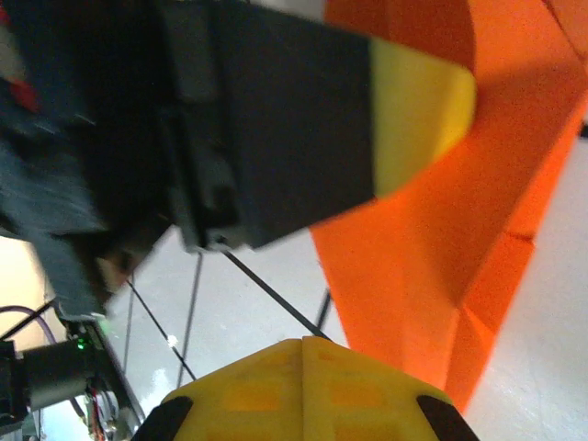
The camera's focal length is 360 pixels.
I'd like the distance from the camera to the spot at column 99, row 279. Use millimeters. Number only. 76
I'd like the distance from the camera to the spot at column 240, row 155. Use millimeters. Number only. 84
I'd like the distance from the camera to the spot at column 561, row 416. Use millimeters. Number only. 93
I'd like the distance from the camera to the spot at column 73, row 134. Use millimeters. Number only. 61
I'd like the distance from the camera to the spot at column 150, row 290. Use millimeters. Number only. 287
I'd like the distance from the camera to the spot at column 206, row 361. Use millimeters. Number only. 228
